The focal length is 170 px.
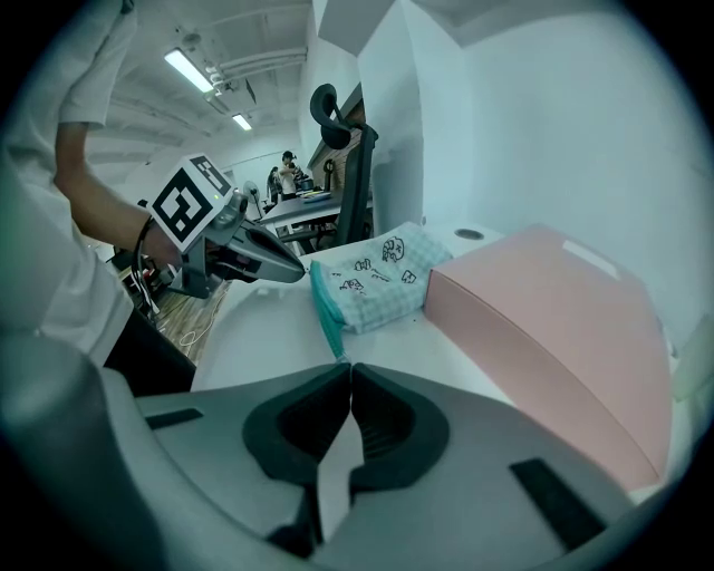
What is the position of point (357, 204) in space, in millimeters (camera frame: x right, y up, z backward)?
(4, 201, -409)

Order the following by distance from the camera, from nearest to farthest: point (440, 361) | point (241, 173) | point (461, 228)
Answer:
point (440, 361), point (461, 228), point (241, 173)

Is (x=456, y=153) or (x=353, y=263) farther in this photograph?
(x=456, y=153)

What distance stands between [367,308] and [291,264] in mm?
113

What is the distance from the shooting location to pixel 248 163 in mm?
3528

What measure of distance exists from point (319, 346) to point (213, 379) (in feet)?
0.398

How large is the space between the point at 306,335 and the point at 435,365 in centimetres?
13.0

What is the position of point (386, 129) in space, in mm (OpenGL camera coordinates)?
(108, 545, -474)

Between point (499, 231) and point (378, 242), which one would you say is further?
point (499, 231)

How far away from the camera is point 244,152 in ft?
11.039

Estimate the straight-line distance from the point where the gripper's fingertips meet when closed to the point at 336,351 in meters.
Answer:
0.044

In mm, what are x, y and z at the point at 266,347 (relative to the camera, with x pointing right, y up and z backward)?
(-97, -69, -163)

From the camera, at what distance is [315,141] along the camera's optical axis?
2.093 metres

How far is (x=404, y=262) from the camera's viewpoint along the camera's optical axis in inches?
7.86

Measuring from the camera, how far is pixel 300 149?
3714mm

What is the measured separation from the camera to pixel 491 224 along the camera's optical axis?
424 mm

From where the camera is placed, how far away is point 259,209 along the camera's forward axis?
3877 mm

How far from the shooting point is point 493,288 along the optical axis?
0.109 meters

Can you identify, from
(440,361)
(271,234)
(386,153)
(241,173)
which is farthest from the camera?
(241,173)

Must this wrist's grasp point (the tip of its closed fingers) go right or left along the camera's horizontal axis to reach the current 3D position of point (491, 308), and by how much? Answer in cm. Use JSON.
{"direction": "right", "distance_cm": 10.0}

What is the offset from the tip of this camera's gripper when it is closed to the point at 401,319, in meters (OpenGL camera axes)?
(0.055, 0.014, -0.069)

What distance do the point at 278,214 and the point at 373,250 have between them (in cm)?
94.3

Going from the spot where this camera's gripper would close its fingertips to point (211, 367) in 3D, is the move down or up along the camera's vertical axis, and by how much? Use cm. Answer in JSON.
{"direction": "down", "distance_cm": 4.1}

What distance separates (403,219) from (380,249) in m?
0.415

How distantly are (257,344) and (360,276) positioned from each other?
0.493ft

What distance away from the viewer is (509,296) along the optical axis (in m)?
0.099

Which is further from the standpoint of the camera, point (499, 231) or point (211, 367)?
point (499, 231)
